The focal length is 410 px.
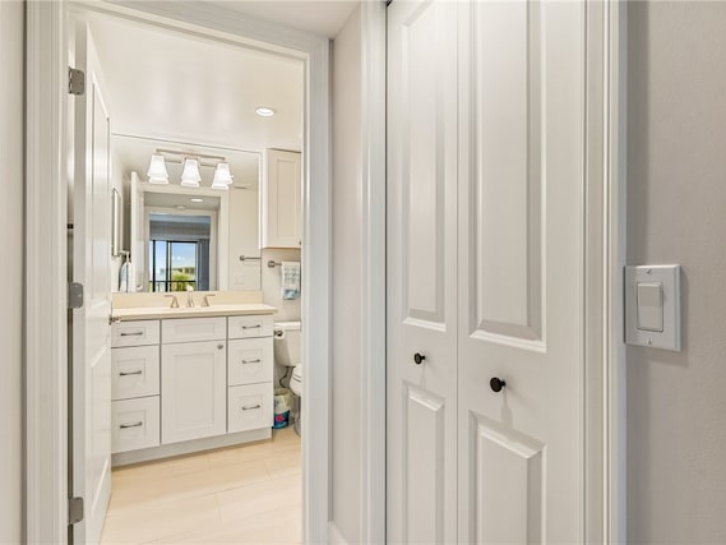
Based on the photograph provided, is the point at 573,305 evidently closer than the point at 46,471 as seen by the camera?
Yes

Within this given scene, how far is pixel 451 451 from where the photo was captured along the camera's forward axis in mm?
1051

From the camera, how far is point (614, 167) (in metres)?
0.60

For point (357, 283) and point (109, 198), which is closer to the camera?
point (357, 283)

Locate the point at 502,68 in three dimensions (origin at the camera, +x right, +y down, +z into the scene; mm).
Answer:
(298, -436, 875)

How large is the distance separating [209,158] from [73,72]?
182 centimetres

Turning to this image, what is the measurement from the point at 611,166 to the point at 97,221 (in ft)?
5.64

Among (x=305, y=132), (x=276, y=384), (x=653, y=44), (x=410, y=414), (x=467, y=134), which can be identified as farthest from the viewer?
(x=276, y=384)

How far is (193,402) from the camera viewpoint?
2658 millimetres

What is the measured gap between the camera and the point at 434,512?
1104 millimetres

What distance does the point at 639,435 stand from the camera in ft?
1.92

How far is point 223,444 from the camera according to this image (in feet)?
9.04

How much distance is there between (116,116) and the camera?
2459 mm

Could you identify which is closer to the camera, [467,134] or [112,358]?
[467,134]

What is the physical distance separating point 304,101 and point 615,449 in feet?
5.08

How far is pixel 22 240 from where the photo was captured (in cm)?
123

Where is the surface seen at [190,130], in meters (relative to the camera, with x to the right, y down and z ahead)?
(-1.12, -0.92, 2.73)

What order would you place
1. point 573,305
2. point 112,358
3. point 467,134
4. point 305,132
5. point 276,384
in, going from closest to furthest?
point 573,305
point 467,134
point 305,132
point 112,358
point 276,384

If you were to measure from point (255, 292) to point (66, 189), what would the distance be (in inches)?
81.1

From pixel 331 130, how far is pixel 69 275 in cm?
106

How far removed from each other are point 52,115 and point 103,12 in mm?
406

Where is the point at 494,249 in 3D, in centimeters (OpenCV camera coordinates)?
(29, -5, 90)

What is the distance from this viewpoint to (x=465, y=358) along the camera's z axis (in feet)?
3.28
